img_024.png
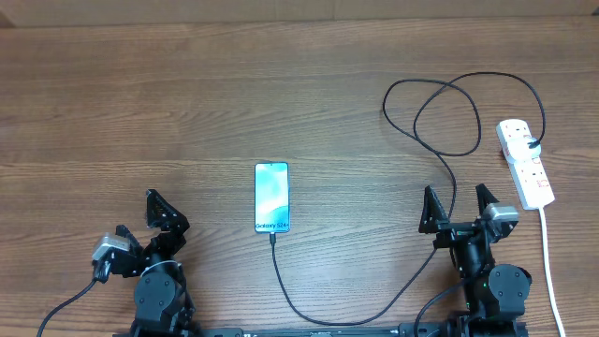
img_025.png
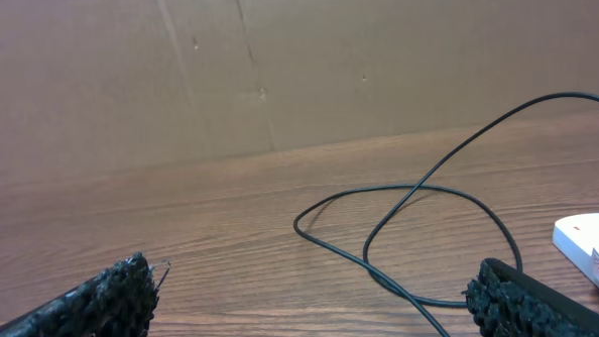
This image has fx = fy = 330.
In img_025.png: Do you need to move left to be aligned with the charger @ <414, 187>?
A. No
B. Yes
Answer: A
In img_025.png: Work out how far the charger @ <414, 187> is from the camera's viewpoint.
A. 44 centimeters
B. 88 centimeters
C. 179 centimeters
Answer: A
